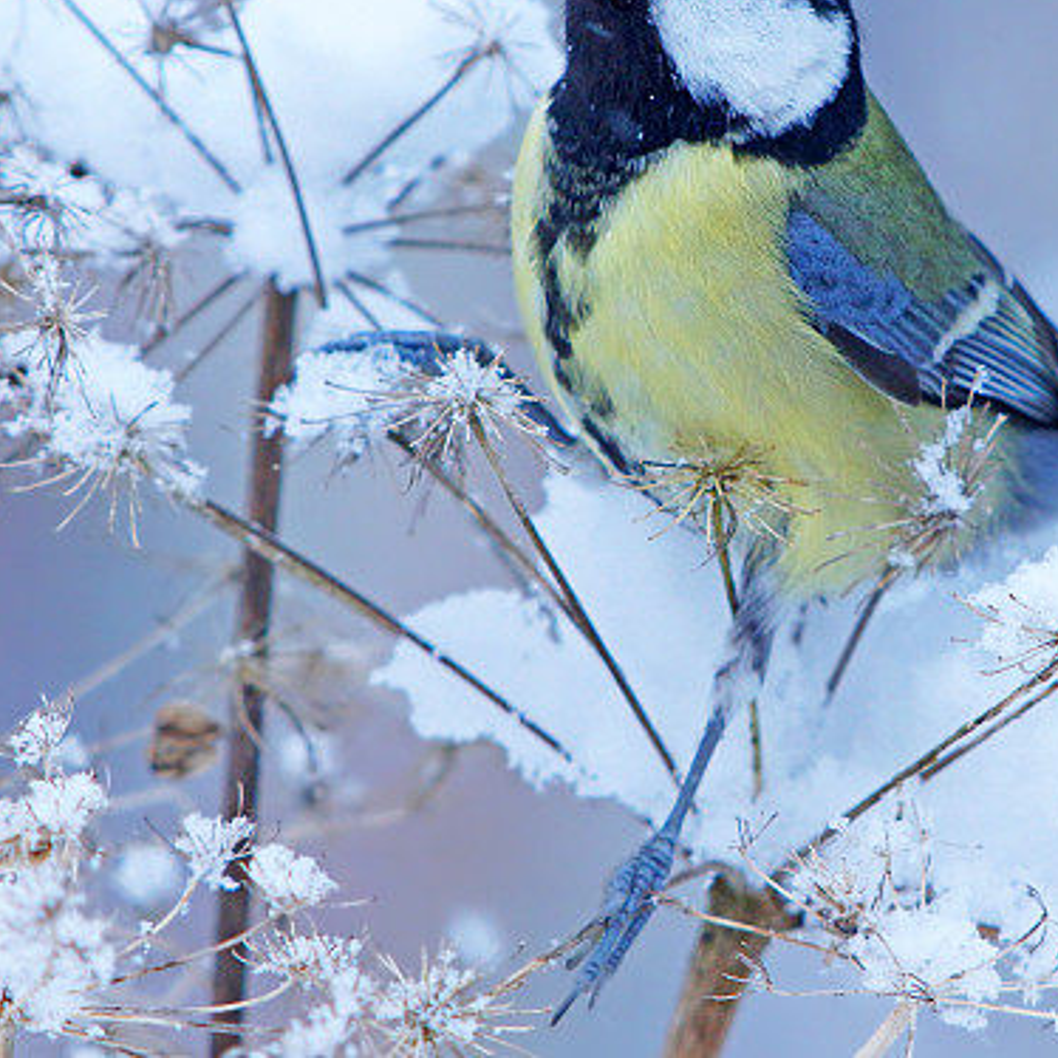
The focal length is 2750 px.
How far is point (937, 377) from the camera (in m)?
0.366
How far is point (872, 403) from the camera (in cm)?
36.1
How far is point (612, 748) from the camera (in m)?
0.312
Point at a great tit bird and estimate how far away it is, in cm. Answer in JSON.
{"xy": [793, 289], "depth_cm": 35.6}
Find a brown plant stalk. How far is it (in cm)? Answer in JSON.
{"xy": [250, 663], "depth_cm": 29.3}
